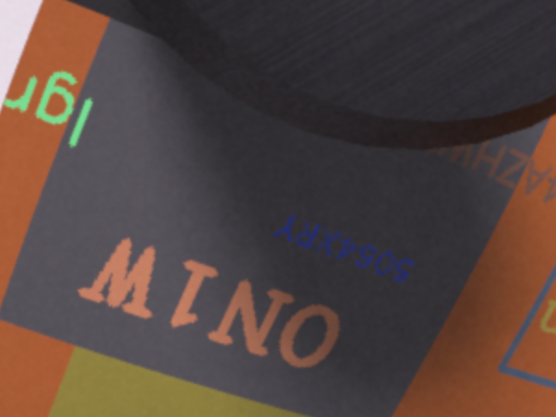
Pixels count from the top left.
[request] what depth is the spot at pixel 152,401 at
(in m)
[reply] 0.209
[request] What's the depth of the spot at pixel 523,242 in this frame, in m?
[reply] 0.215
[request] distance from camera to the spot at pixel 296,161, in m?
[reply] 0.194
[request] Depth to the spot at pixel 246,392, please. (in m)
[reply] 0.214
